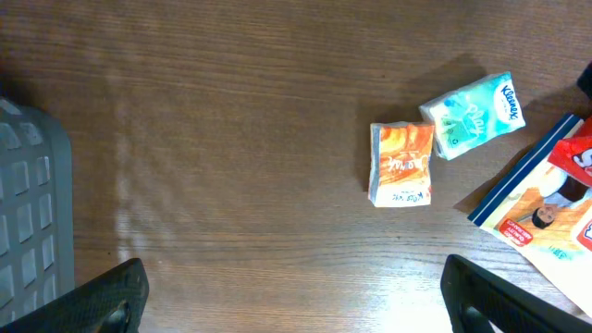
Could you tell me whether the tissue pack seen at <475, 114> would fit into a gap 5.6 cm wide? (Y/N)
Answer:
N
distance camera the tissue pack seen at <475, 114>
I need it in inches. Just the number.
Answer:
10.2
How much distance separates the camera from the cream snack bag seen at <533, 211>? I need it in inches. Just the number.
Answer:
10.9
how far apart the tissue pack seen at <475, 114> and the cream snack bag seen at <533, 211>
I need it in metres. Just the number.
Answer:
0.111
